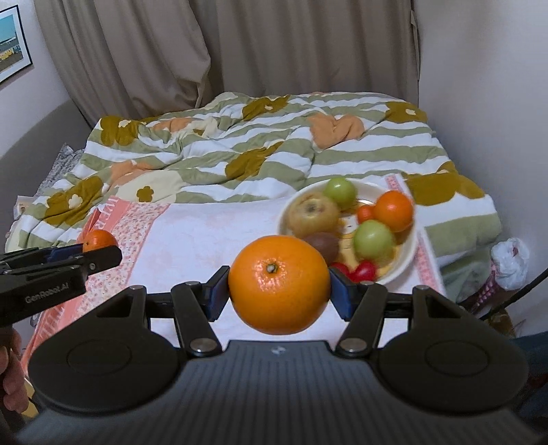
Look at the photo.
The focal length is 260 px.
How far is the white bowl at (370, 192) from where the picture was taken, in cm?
39.3 cm

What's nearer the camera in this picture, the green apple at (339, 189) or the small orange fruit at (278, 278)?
the small orange fruit

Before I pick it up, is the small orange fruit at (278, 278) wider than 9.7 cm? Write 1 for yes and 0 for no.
0

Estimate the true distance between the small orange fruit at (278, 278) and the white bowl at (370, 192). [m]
0.323 m

